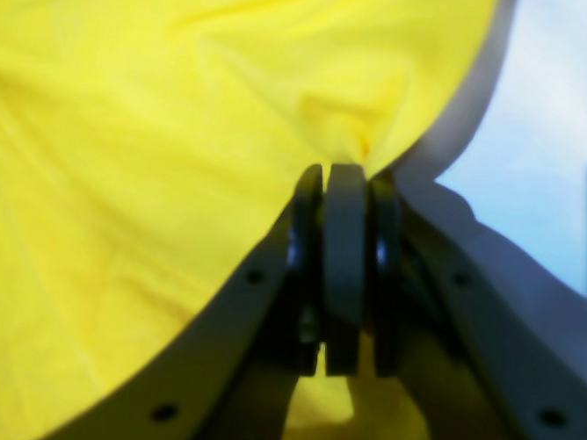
> hey which is further back, the spot at 272,279 or the spot at 511,362
(A) the spot at 272,279
(B) the spot at 511,362
(A) the spot at 272,279
> Who's farther from the camera here, the spot at 510,371 or the spot at 239,191?
(A) the spot at 239,191
(B) the spot at 510,371
(A) the spot at 239,191
> What distance is there between the spot at 510,371 and the spot at 511,362? Answer in cm.
0.2 cm
